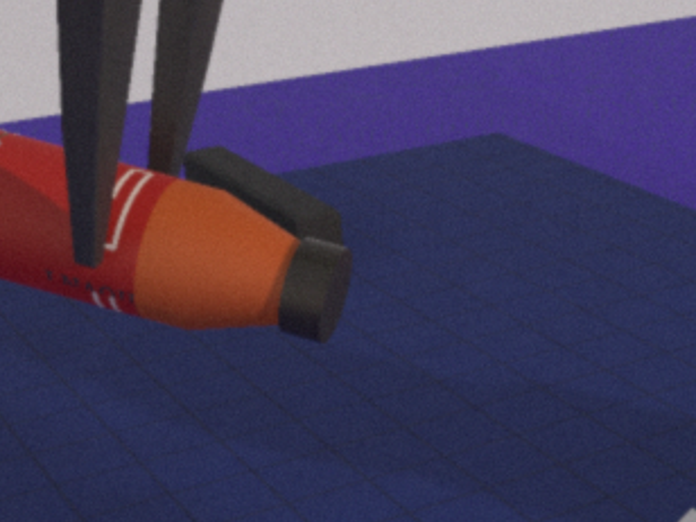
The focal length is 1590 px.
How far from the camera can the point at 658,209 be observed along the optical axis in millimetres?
1490

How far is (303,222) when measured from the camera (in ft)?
4.567

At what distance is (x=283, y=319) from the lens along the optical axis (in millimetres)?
478

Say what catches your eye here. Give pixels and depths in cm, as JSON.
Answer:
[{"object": "bottle", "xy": [150, 233], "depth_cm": 47.6}]

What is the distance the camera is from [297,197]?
1.441 meters

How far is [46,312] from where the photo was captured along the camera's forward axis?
1.340 meters
